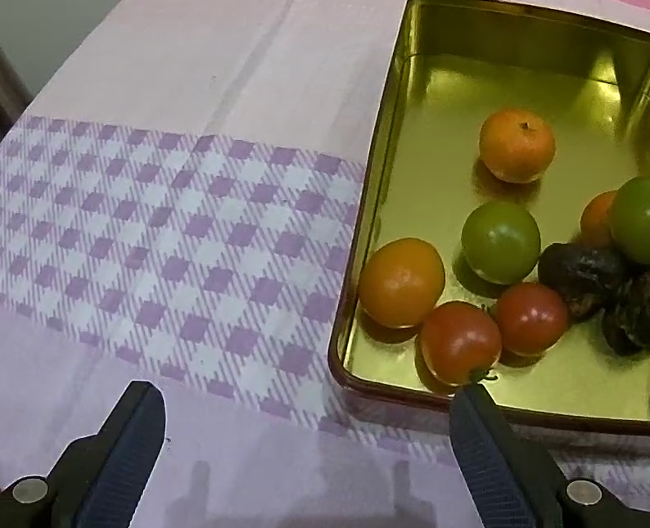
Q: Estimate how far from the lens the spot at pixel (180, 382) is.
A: The spot at pixel (180, 382) is at a depth of 8.4 inches.
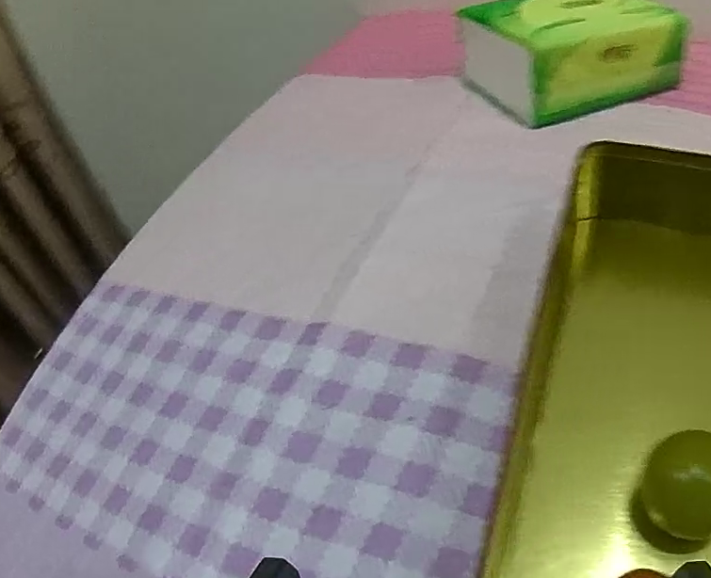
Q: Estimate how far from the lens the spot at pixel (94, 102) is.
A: The spot at pixel (94, 102) is at a depth of 34.3 inches.
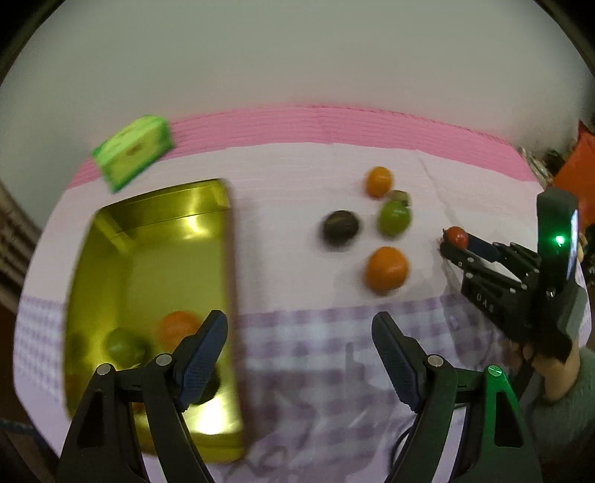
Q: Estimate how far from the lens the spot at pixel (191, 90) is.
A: The spot at pixel (191, 90) is at a depth of 12.8 inches.
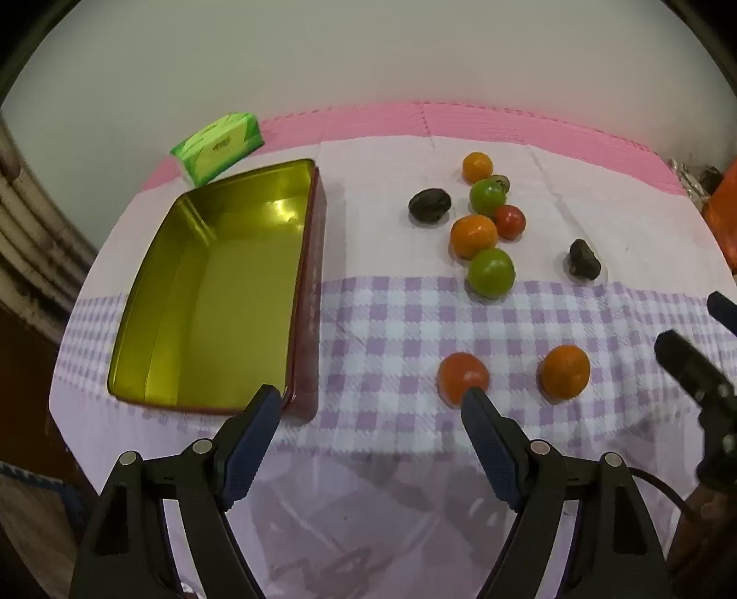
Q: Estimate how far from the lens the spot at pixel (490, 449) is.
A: The spot at pixel (490, 449) is at a depth of 3.1 inches.
